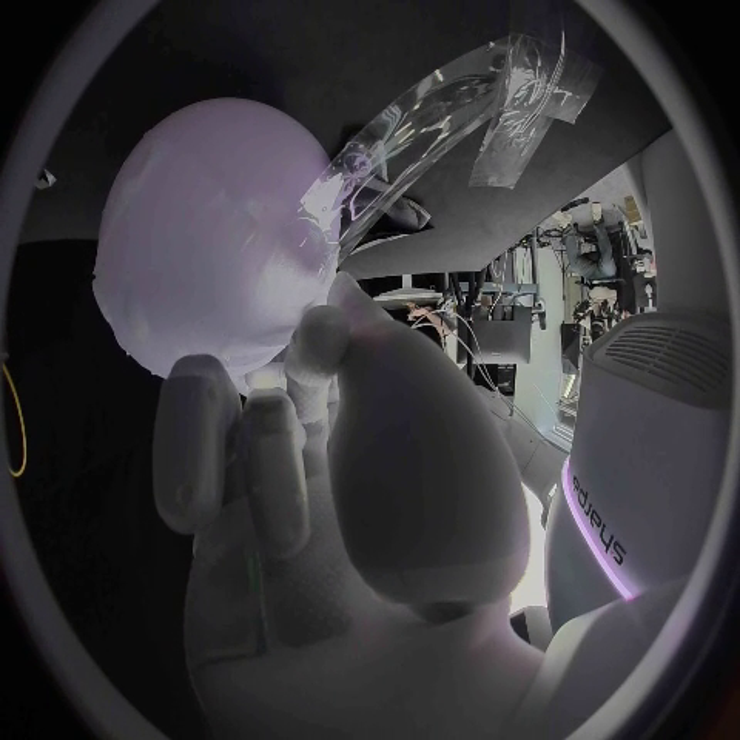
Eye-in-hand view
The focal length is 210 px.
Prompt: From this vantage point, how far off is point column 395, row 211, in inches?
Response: ~8.5 inches.

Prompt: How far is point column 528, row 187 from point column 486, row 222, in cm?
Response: ~11.5 centimetres.

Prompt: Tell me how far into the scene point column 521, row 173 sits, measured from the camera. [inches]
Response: ~5.8 inches.

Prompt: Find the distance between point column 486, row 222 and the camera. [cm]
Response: ~27.9 centimetres.

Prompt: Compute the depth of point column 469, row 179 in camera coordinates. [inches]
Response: ~7.2 inches.

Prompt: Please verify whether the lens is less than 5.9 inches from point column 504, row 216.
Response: No.

